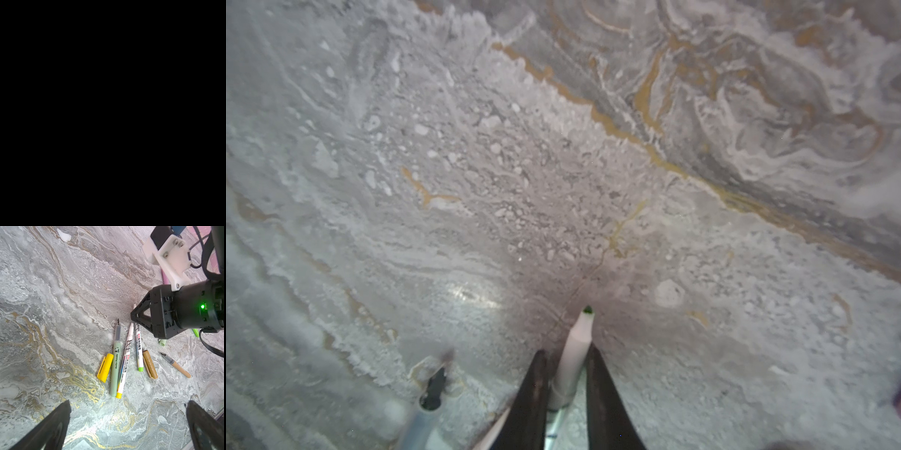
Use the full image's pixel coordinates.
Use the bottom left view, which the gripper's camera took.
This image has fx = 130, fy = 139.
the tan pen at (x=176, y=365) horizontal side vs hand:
right
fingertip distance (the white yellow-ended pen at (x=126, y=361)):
12.4 centimeters
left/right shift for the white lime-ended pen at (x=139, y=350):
right: 2.4 centimeters
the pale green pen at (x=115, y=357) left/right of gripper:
left
